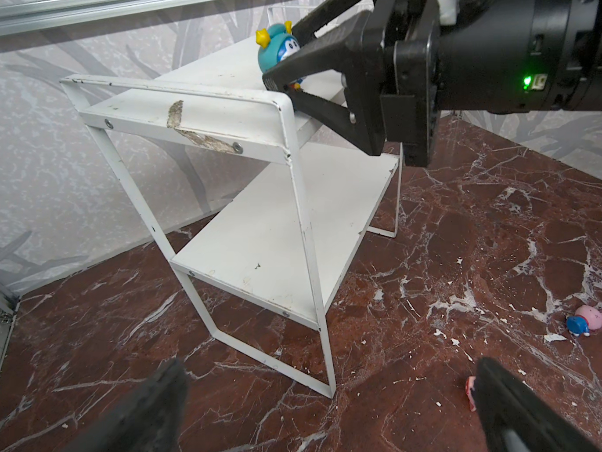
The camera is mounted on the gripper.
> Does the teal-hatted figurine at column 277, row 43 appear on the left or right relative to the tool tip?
Left
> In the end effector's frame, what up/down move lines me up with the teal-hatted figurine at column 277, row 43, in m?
Up: 0.090 m
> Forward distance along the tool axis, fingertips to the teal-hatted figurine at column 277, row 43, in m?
0.136 m
